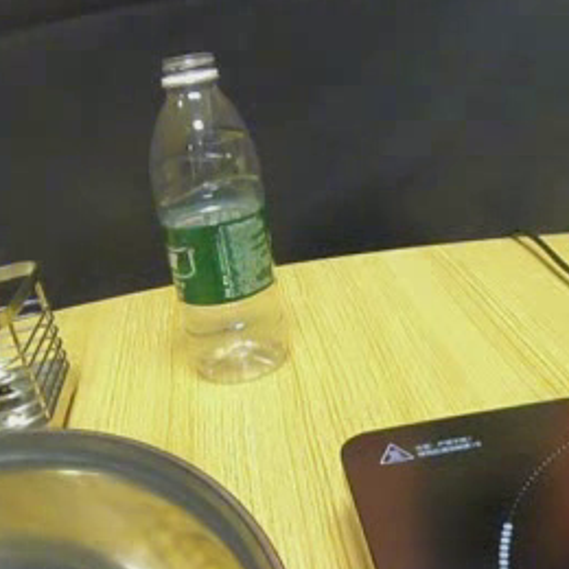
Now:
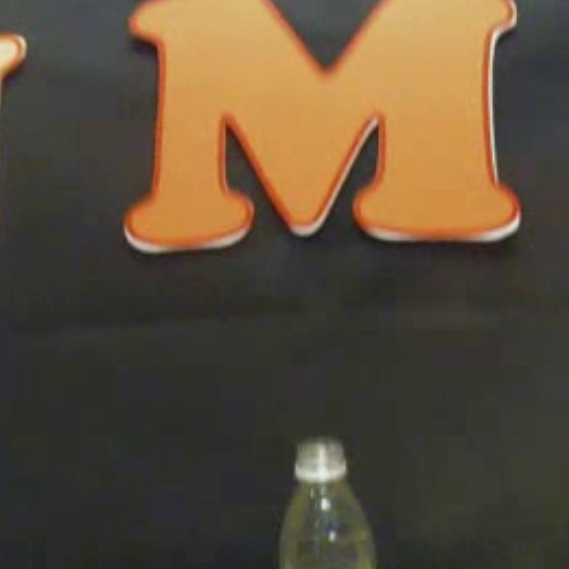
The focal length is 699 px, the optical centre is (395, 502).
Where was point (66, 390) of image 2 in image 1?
out of view
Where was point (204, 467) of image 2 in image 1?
[76, 165]
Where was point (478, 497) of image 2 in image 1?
[372, 163]
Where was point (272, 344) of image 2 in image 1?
[139, 29]
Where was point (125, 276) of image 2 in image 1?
out of view
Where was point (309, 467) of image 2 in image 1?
[176, 74]
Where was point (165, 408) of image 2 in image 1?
[30, 112]
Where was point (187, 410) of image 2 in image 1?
[53, 110]
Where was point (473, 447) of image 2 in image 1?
[363, 110]
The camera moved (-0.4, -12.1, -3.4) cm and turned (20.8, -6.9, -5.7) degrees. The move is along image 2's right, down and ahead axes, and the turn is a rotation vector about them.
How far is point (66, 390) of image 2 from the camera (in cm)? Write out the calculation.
Same point in image 1: out of view, so can't triangulate
Estimated depth ≈ 65.3 cm
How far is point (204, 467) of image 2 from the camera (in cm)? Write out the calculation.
Same point in image 1: (76, 165)
Lens distortion: too large to triangulate
Estimated depth ≈ 69.1 cm
